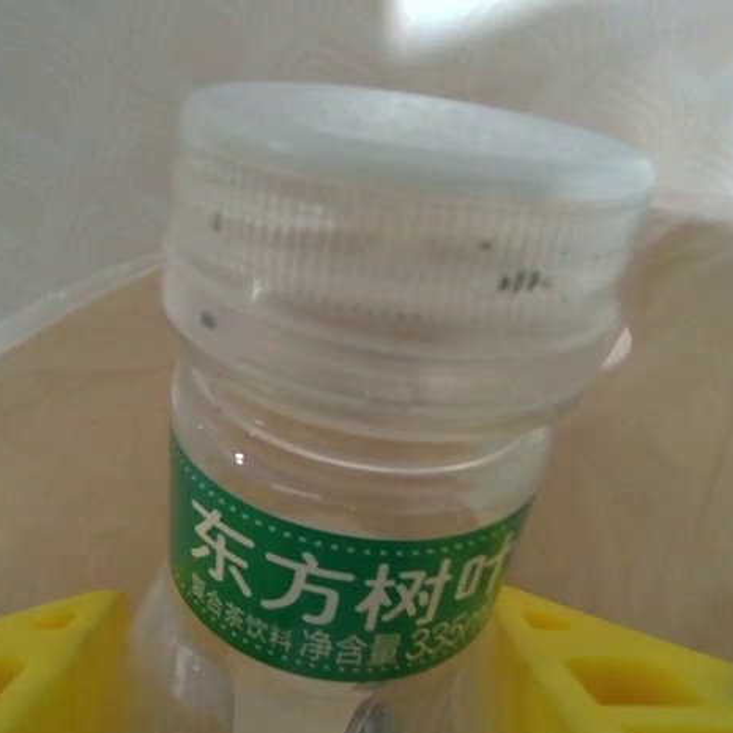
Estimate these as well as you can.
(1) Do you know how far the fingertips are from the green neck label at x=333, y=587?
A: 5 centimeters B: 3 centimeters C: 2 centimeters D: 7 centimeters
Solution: B
